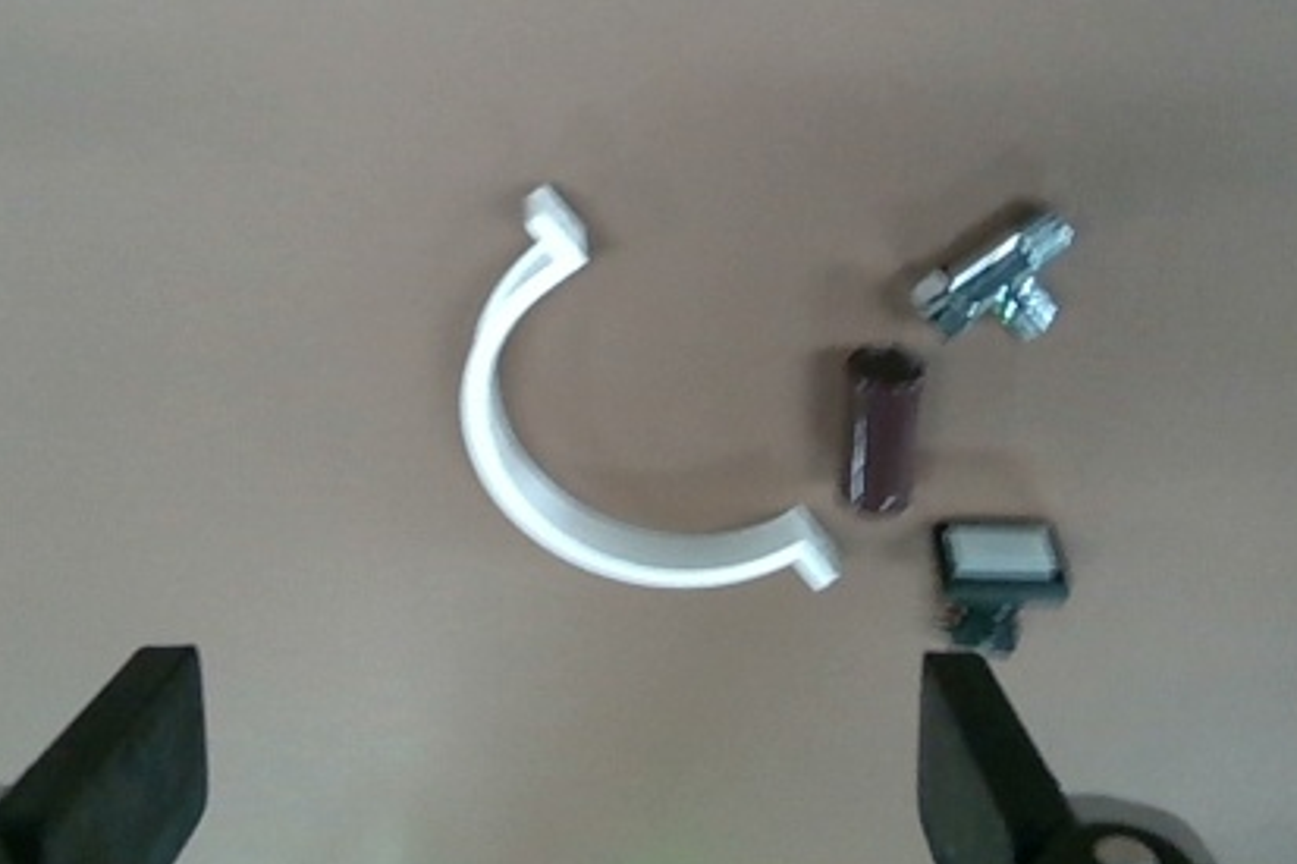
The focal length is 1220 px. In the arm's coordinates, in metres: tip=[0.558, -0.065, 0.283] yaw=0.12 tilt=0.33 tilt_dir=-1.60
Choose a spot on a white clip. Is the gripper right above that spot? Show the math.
White clip: pixel (532, 501)
Spot straight below the gripper: (646, 101)
Error right in the image ≈ -0.049 m
Error up in the image ≈ -0.160 m
Image right, in the arm's axes = (cos(yaw), sin(yaw)) = (cos(0.12), sin(0.12)) = (0.993, 0.120)
Image up, in the arm's axes = (-sin(yaw), cos(yaw)) = (-0.120, 0.993)
Move = error right × image right + error up × image up = -0.049 × (0.993, 0.120) + (-0.160) × (-0.120, 0.993) = (-0.029, -0.165) m
Target = tip + move = (0.558, -0.065) + (-0.029, -0.165) = (0.529, -0.230) m
Distance to move = √((-0.029)² + (-0.165)²) = 0.168 m
Lined up (within 0.02 m)? 0.168 ≥ 0.02, so no
